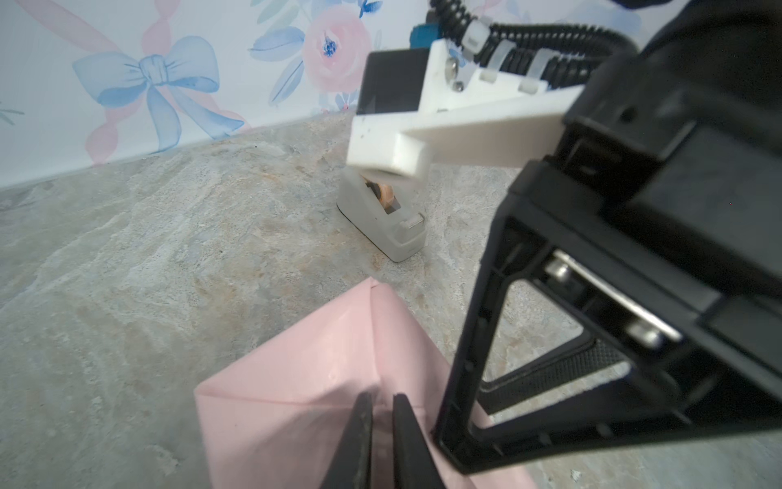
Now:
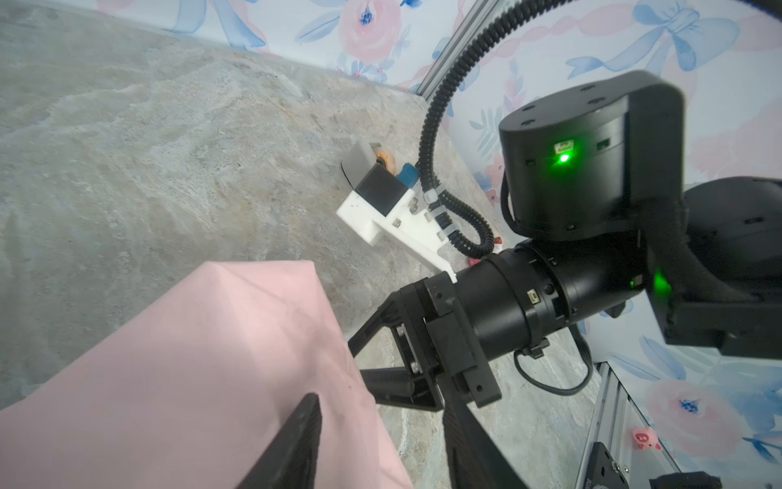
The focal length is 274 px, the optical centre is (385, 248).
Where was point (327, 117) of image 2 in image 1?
[315, 161]
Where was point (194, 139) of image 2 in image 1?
[173, 244]
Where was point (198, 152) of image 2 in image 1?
[177, 255]
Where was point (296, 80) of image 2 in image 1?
[277, 140]
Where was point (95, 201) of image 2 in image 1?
[71, 349]
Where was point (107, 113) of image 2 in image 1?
[89, 253]
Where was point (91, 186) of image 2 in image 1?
[69, 335]
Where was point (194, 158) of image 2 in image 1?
[173, 264]
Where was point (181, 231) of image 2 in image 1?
[158, 351]
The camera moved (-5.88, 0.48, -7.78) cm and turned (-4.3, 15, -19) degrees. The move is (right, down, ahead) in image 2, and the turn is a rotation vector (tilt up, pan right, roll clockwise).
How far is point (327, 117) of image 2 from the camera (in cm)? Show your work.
In image 1: (315, 161)
Lens distortion: small, but non-square pixels can throw off triangulation
Depth by eye ~ 42.8 cm
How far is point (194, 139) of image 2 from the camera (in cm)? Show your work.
In image 1: (173, 244)
Lens distortion: small
Corrected for the turn = (173, 244) rotated by (4.3, -15, 19) degrees = (44, 114)
Shift in x = 44 - 194 = -150 px
Pixels from centre = 44 - 385 = -341 px
Depth = (focal length * move right - pixels from centre * move ahead) / shift = (274 * (-5.88) - (-341) * (-7.78)) / (-150) = (-1611.12 - 2652.98) / (-150) = -4264.1 / (-150) = 28.4 cm
